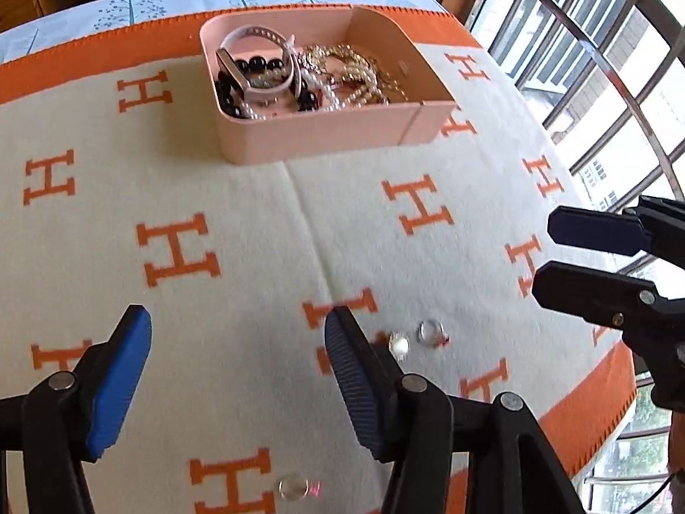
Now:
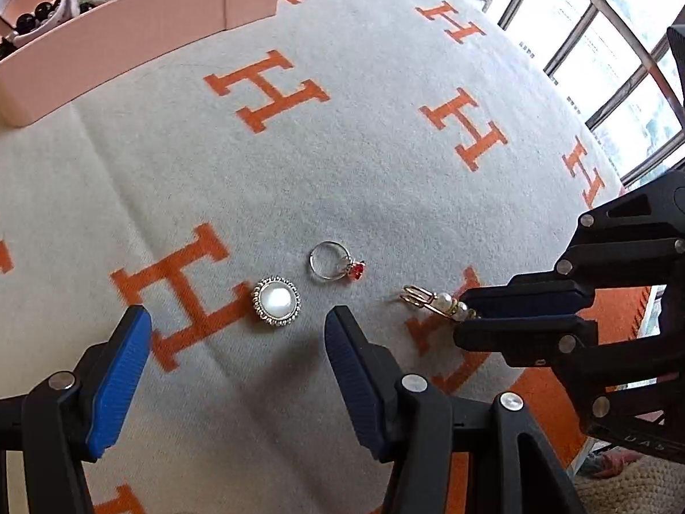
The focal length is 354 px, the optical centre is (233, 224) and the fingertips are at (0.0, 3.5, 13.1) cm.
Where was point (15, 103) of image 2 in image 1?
[245, 149]
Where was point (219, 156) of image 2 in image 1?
[383, 245]
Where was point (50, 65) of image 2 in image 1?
[286, 135]
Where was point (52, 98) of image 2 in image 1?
[271, 155]
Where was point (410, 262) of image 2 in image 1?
[472, 345]
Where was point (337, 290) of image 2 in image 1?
[430, 350]
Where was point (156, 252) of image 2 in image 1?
[334, 296]
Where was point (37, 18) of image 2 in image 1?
[250, 67]
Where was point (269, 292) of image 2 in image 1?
[396, 340]
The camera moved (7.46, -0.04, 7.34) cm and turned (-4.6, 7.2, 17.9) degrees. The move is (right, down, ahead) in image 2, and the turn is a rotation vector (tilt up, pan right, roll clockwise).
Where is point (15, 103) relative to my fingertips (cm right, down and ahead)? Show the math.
Same point in image 1: (245, 149)
Lens distortion: too large to triangulate
Estimated depth ≈ 14.8 cm
Right of the camera ≈ -11.2 cm
Down from the camera ≈ -6.2 cm
From the fingertips = (right, down, depth) − fingertips = (-11.2, -6.2, 14.8) − (0.0, 3.5, 13.1) = (-11.2, -9.7, 1.7) cm
If I closed now, would that point be between the fingertips? no
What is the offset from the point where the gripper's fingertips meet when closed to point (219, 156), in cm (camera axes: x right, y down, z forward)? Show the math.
Same point in image 1: (383, 245)
Lens distortion: too large to triangulate
Estimated depth ≈ 15.4 cm
Right of the camera = (x − centre x) × depth / focal length = (219 − 233) × 15.4 / 354 = -0.6 cm
Down from the camera = (y − centre y) × depth / focal length = (156 − 224) × 15.4 / 354 = -3.0 cm
From the fingertips = (right, down, depth) − fingertips = (-0.6, -3.0, 15.4) − (0.0, 3.5, 13.1) = (-0.6, -6.5, 2.3) cm
If I closed now, would that point be between the fingertips? no
